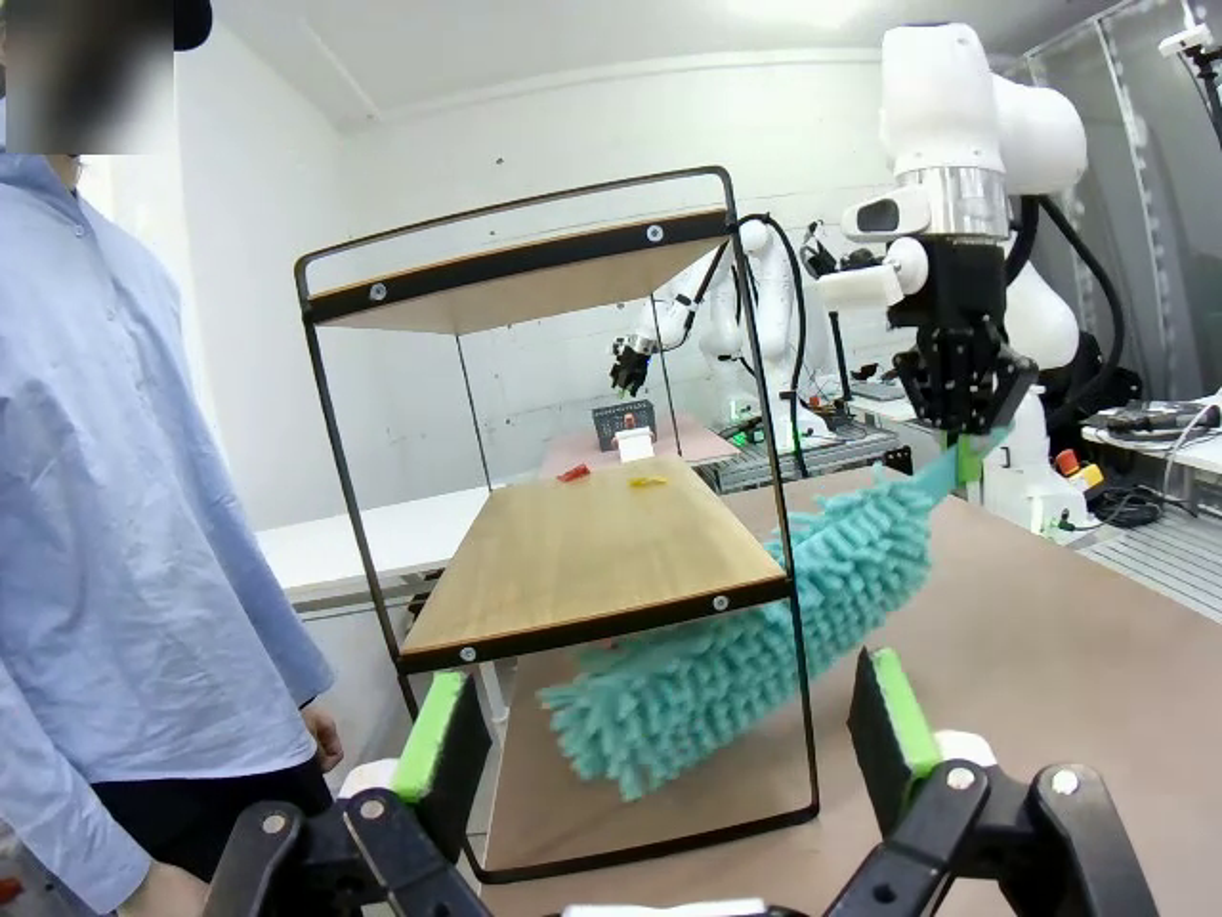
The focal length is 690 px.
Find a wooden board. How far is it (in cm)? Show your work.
Position in the image: (562, 564)
Opposite edges: (437, 586), (742, 524)
Apparent span = sqrt((742 - 437)^2 + (586 - 524)^2) = 311 px
Actual span: about 19.3 cm
Depth = focal length * actual span / apparent span = 690 * 19.3 / 311 = 42.8 cm
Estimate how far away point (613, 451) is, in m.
2.233
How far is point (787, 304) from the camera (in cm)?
201.5
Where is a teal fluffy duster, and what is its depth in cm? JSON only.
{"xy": [655, 702], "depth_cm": 38.4}
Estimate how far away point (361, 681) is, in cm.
220.5
